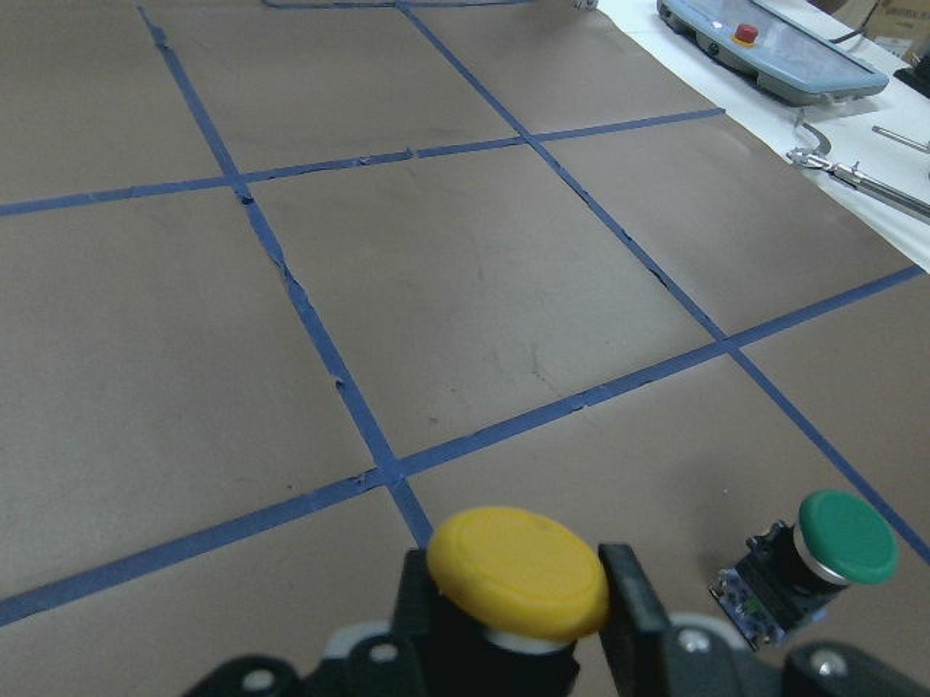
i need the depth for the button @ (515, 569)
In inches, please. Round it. 5in, roughly.
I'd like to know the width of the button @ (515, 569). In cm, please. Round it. That'd be about 4cm.
